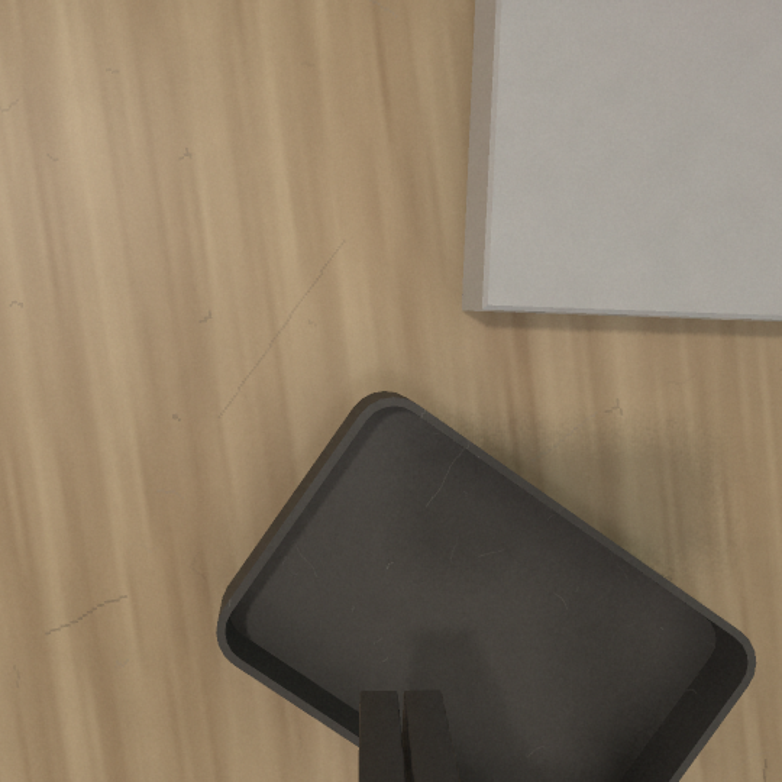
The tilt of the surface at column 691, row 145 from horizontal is 0°.
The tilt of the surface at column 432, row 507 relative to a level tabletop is 0°.
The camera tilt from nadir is 8°.
